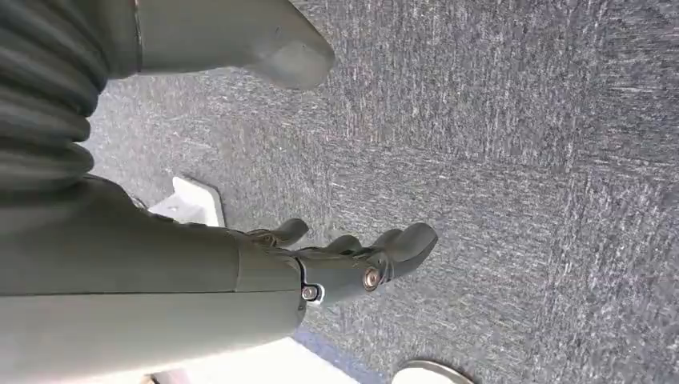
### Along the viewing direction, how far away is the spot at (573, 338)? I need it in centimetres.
62.1

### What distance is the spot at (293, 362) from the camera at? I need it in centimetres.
130.0

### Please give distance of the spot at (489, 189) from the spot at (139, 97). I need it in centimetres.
130.8

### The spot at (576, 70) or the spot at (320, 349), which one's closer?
spot at (576, 70)

